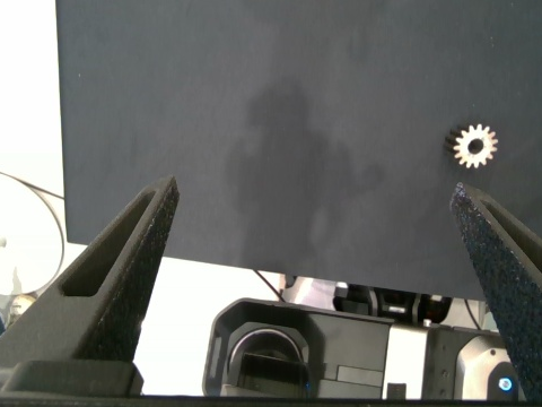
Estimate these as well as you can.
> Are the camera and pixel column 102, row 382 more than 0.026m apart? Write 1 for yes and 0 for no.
1
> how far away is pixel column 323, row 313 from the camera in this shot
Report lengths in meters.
The depth is 0.482m.
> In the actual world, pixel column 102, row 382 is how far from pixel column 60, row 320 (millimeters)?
I'd say 17mm.
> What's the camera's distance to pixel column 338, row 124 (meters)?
It's 0.368m away.
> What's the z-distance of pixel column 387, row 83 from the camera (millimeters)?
Looks like 353mm.
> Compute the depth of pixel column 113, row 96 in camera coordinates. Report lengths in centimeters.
It's 37.2cm away.
